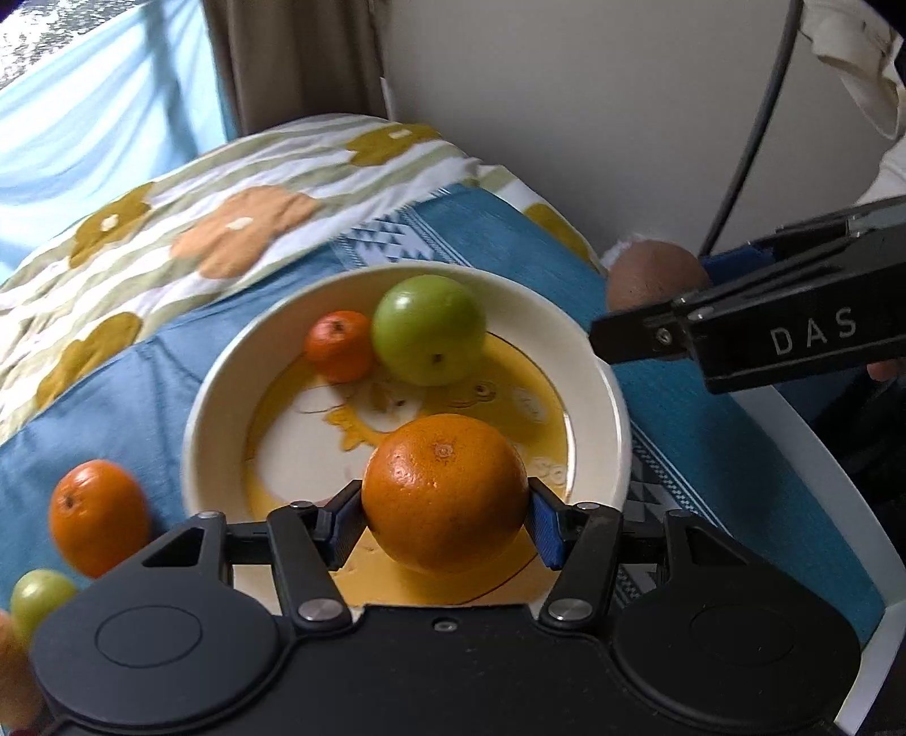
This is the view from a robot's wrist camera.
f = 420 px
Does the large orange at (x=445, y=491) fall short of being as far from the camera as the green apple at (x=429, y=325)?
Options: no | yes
yes
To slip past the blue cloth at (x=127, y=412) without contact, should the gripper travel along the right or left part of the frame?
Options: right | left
right
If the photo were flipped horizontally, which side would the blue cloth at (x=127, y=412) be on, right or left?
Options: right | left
right
